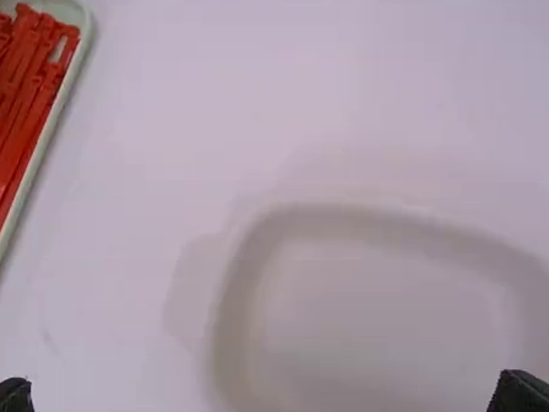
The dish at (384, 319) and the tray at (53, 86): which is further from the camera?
Farther: the tray

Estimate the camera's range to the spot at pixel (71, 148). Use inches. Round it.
13 inches, roughly.

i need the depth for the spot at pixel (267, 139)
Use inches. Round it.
Around 13 inches.

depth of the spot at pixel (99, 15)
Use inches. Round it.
Estimated at 15 inches.

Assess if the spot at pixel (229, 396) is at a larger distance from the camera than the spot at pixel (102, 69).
No.

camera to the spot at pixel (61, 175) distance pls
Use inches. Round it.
I'd say 13 inches.

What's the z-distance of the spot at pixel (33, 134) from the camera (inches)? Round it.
About 13 inches from the camera.

